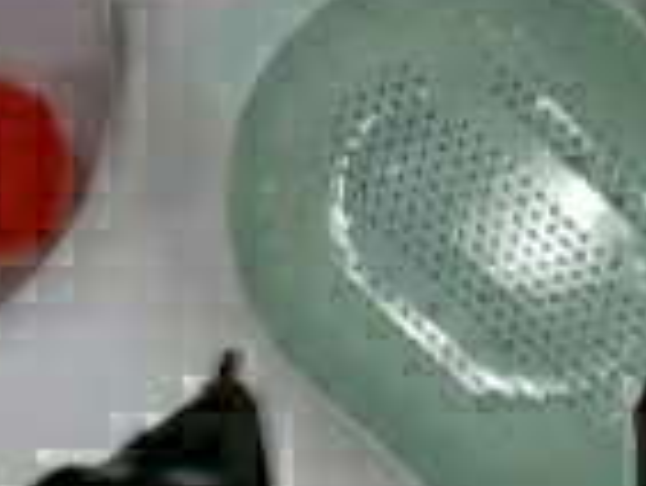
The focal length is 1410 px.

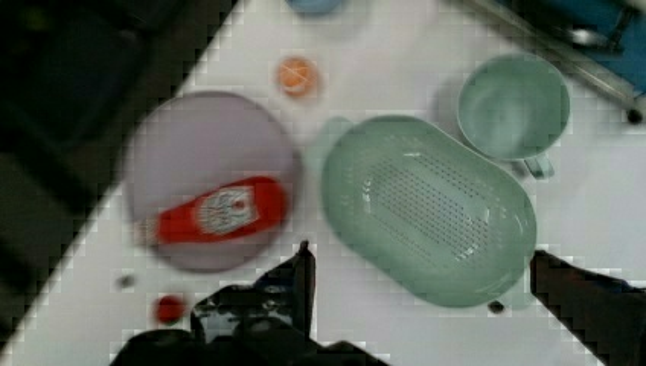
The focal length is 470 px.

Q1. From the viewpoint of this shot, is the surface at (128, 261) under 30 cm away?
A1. No.

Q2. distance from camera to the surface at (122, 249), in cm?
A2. Depth: 59.1 cm.

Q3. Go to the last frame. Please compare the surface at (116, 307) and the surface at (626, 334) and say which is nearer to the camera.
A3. Going with the surface at (626, 334).

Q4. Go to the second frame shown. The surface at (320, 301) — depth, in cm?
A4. Roughly 59.2 cm.

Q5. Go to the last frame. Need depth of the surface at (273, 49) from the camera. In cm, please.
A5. About 60.8 cm from the camera.

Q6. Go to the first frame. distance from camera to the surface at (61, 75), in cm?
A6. About 55.2 cm.

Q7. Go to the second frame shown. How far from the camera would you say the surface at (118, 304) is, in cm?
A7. Somewhere near 59.2 cm.

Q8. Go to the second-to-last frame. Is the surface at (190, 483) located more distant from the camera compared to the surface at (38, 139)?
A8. No.

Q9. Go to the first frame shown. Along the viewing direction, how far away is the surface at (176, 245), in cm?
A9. It's roughly 57.4 cm from the lens.

